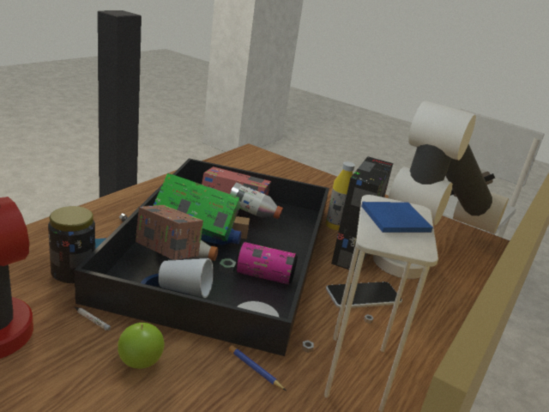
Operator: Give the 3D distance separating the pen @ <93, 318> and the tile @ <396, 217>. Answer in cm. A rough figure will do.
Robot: 56 cm
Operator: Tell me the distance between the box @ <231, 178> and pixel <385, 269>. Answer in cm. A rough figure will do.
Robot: 44 cm
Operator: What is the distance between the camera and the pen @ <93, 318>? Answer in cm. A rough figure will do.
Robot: 95 cm
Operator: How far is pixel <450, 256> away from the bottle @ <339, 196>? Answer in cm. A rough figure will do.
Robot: 32 cm
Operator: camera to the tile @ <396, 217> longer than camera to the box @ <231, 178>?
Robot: Nope
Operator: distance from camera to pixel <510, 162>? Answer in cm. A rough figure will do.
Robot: 263 cm
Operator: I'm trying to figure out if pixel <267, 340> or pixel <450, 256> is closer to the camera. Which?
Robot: Pixel <267, 340>
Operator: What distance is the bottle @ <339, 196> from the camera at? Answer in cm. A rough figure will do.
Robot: 135 cm
